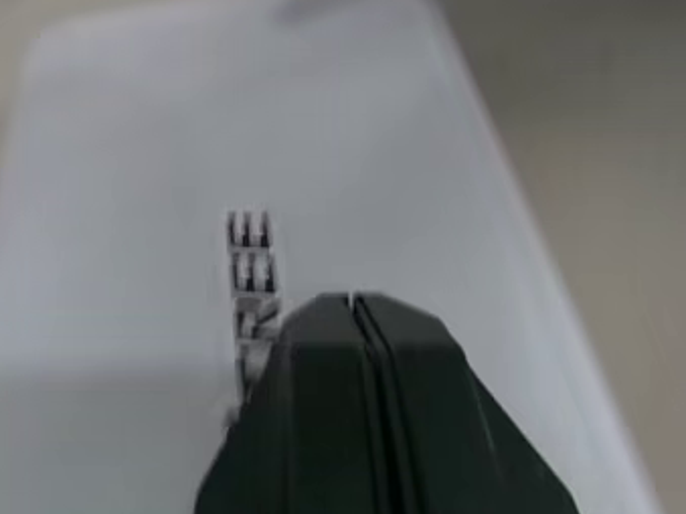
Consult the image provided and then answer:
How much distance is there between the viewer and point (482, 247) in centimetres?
11.0

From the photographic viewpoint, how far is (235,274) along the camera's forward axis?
0.354ft

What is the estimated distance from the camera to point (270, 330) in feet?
0.333

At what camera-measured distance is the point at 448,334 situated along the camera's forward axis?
0.252ft

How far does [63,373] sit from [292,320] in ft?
0.119

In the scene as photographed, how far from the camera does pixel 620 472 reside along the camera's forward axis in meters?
0.096

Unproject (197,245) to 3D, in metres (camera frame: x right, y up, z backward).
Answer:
(-0.021, 0.002, -0.112)

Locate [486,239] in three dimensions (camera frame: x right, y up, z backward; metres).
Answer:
(0.020, 0.002, -0.111)

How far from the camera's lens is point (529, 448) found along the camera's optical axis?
0.067 m

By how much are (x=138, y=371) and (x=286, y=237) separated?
0.091ft

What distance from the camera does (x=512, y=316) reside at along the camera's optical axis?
10.3 centimetres

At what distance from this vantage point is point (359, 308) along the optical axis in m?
0.084

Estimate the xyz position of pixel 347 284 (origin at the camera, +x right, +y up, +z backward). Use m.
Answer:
(0.000, -0.004, -0.105)

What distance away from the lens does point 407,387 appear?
2.68 inches
